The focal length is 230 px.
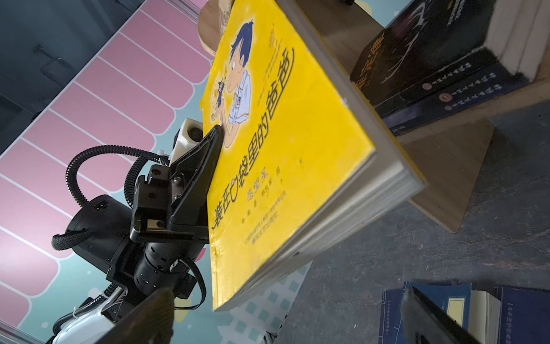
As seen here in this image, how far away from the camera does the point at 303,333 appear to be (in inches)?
22.96

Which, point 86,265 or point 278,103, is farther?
point 86,265

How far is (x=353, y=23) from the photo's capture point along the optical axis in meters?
0.347

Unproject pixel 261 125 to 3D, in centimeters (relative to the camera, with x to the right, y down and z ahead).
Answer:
(-0.8, -2.6, 13.8)

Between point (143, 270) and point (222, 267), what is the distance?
16.1cm

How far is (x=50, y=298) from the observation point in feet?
2.230

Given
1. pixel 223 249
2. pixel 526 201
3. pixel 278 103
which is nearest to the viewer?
pixel 278 103

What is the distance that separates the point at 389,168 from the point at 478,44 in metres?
0.109

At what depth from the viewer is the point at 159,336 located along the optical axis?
0.288ft

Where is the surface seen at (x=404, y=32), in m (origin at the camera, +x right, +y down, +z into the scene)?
(0.133, -0.134, 0.231)

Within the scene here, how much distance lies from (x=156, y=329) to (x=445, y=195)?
0.412m

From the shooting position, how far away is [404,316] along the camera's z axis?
9.0cm

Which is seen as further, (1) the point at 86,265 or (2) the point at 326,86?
(1) the point at 86,265

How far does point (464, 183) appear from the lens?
1.192ft

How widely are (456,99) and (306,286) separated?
65.5 centimetres

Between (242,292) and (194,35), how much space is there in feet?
3.071

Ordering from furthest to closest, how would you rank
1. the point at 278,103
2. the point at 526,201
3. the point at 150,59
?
the point at 150,59 > the point at 526,201 > the point at 278,103

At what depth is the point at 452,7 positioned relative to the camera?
165 mm

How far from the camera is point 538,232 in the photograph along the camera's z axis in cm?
26.0

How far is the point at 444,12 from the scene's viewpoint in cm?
17.2

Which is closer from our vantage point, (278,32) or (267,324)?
(278,32)

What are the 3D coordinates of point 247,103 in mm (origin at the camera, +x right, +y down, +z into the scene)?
(-19, -45, 163)

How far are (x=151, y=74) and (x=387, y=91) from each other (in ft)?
2.757
